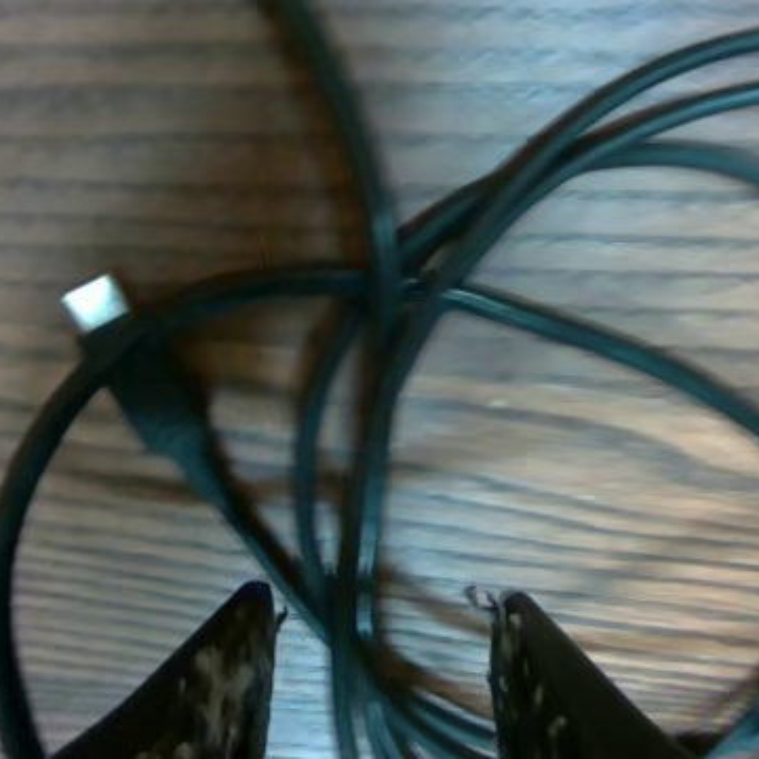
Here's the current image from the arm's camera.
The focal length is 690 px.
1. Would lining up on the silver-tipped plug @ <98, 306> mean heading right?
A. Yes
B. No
B
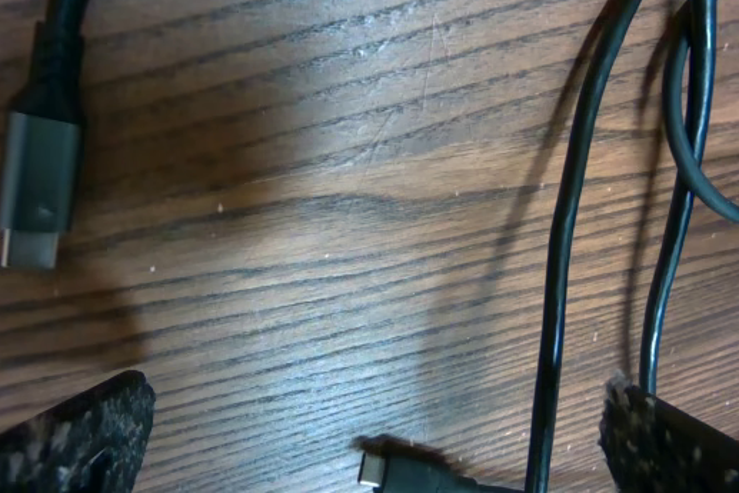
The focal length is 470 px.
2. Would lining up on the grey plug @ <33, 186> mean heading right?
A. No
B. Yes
A
